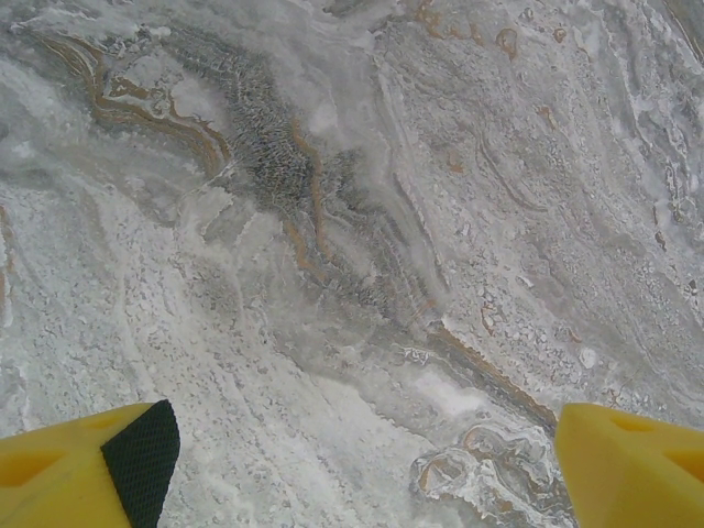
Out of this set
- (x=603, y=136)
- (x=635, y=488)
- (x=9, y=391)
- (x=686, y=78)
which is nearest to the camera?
(x=635, y=488)

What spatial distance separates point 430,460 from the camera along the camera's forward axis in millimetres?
193

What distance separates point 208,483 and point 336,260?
102 millimetres

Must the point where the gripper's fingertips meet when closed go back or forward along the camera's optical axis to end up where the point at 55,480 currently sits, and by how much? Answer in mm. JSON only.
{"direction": "back", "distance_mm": 33}

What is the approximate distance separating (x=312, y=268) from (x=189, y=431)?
3.16 inches

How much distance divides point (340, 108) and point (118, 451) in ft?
0.527

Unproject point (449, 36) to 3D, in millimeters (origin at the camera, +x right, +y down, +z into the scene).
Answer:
(45, -112, 211)

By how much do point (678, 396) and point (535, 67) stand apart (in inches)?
7.73

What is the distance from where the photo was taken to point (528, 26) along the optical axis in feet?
0.739

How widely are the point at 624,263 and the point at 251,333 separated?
0.651 feet

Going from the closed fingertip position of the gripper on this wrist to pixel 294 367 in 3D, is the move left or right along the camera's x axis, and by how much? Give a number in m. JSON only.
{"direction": "left", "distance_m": 0.028}

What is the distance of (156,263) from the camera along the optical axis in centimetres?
16.7

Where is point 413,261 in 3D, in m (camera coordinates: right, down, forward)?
(0.025, -0.002, 0.198)

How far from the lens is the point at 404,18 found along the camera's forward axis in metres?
0.205

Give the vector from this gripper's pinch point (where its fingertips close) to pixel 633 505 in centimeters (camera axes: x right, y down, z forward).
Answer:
(4.2, 0.3, -2.5)

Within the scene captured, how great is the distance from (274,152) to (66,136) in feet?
0.255

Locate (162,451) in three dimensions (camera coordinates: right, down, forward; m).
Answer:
(-0.040, 0.038, 0.088)

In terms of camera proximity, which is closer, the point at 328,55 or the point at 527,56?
the point at 328,55

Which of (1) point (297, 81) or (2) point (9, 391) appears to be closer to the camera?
(2) point (9, 391)

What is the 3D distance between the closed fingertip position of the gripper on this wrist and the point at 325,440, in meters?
0.097

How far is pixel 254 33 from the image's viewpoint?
0.184m

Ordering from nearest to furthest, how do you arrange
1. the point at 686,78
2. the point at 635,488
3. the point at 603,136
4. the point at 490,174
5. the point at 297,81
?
1. the point at 635,488
2. the point at 297,81
3. the point at 490,174
4. the point at 603,136
5. the point at 686,78

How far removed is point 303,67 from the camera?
18.9 centimetres

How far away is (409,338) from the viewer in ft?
0.639

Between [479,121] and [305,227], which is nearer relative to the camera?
[305,227]

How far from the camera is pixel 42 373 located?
154 mm

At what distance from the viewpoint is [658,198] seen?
0.242m
